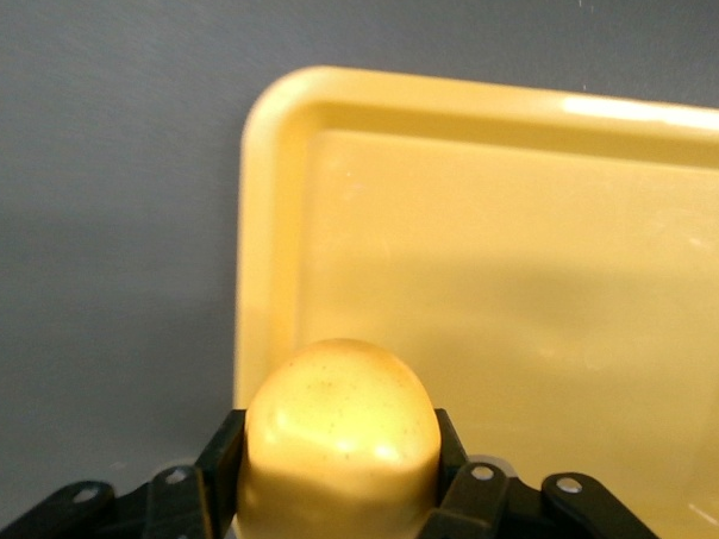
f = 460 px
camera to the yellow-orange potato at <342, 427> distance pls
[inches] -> 4.6 in.
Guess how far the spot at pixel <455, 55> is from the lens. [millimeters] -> 224 mm.
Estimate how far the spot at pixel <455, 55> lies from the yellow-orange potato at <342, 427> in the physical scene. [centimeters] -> 18.7 cm.
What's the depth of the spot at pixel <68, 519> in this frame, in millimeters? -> 97 mm.
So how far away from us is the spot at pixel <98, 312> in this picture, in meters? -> 0.253 m.
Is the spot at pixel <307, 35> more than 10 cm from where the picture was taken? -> Yes.
